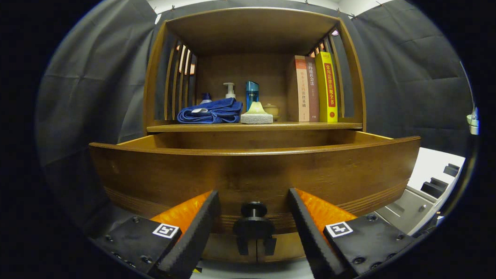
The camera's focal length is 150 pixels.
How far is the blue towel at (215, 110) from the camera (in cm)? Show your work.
Real size ≈ 20.7 cm
Edges: (179, 112), (242, 109)
Size in pixels = √((242 - 179)² + (112 - 109)²) = 63 px
Depth = focal length × real size / size in pixels = 150 × 20.7 / 63 = 49.3 cm
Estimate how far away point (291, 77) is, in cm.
60.6
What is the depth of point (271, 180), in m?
0.149
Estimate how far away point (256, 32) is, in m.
0.481
